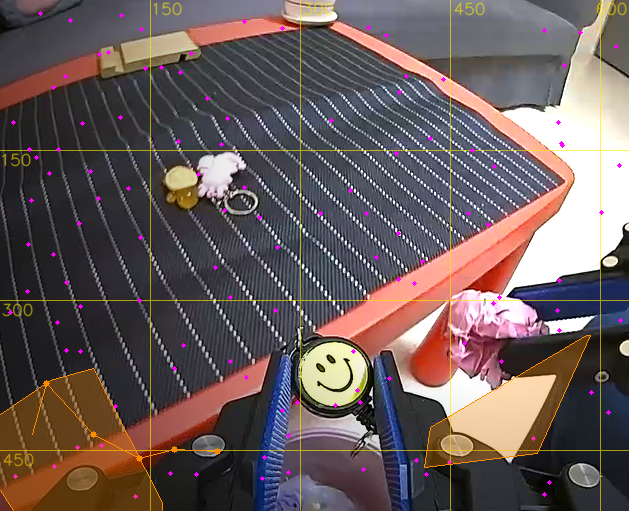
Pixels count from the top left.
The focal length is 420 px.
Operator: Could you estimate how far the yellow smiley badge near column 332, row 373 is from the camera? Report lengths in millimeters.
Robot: Estimated at 119 mm.
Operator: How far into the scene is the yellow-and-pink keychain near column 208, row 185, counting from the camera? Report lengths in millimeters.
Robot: The depth is 298 mm.
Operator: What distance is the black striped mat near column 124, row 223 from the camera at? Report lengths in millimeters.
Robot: The camera is 280 mm from the black striped mat near column 124, row 223.
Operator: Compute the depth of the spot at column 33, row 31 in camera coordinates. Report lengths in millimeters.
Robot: Looks like 680 mm.
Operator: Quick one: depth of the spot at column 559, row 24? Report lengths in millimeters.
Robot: Close to 1262 mm.
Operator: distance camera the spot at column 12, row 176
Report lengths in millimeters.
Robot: It's about 305 mm away.
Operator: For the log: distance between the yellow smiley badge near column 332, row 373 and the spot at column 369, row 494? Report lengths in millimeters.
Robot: About 499 mm.
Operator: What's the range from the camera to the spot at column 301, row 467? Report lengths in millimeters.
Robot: Approximately 538 mm.
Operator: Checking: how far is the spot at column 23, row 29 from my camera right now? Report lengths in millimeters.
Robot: The spot at column 23, row 29 sits about 699 mm away.
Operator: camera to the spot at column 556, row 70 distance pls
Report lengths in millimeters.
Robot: 1454 mm, roughly.
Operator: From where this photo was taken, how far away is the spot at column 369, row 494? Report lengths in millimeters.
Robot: Approximately 513 mm.
